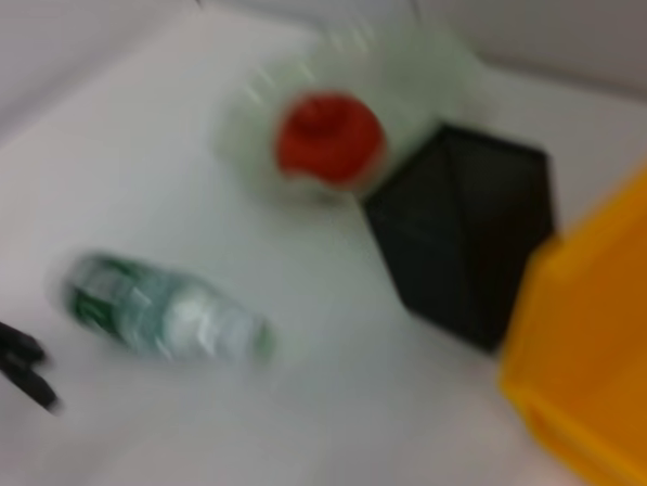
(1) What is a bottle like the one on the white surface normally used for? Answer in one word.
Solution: Drinking
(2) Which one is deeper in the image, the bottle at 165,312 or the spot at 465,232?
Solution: The bottle.
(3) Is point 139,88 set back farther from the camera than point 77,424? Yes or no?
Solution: Yes.
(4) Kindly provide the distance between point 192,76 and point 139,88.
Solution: 2.6 inches.
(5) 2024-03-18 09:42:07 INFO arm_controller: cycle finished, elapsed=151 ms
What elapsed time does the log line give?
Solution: 151 ms
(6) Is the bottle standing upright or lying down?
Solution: Lying on its side
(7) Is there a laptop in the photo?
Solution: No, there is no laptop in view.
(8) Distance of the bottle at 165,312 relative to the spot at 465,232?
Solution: 7.8 inches.
